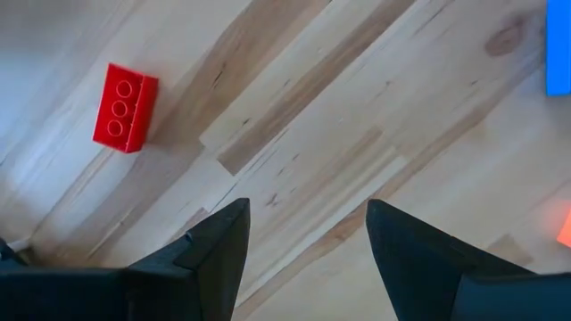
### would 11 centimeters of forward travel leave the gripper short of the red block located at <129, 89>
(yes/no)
yes

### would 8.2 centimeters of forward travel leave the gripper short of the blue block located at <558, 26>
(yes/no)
yes

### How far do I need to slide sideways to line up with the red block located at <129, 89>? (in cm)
About 13.6 centimeters to the left.

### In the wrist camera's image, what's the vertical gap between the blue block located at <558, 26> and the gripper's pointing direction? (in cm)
Shift 7.6 centimeters up to line up.

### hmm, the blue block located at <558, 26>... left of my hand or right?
Right, as far as I can tell.

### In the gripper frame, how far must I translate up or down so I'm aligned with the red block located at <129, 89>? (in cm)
Around 3.2 centimeters up, I think.

